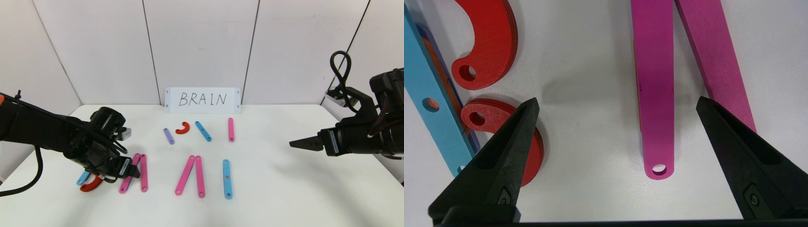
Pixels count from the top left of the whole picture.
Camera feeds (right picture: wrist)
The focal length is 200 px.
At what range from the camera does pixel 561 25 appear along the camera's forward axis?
4.42 inches

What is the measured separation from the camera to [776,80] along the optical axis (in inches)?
4.80

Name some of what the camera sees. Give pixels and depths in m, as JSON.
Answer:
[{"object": "blue strip", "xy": [425, 95], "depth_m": 0.118}]

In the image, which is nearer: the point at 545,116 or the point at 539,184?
the point at 545,116

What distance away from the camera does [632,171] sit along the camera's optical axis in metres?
0.152

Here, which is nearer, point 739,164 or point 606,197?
point 739,164

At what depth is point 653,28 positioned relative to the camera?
0.341ft

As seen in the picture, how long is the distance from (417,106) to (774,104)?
22.0cm

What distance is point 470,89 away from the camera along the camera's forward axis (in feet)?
0.395

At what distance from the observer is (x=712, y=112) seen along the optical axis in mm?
101

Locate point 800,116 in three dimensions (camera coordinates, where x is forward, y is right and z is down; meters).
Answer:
(0.131, 0.127, 0.003)

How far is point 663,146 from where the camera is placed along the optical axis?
13.2cm

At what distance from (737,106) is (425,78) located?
0.183 m

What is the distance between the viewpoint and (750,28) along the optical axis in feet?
0.363

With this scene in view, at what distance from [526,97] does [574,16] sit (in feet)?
0.188

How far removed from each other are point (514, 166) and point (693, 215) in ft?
0.508

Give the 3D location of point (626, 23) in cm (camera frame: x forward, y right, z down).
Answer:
(11.1, 1.2, -4.8)

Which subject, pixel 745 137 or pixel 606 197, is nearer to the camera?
pixel 745 137
